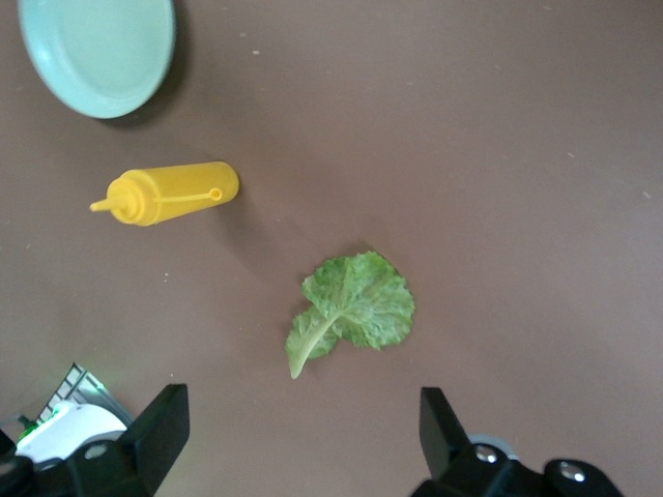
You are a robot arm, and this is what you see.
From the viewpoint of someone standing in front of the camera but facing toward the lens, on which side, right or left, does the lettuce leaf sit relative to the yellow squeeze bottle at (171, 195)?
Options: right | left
left

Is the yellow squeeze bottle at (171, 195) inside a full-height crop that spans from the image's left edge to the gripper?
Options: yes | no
yes

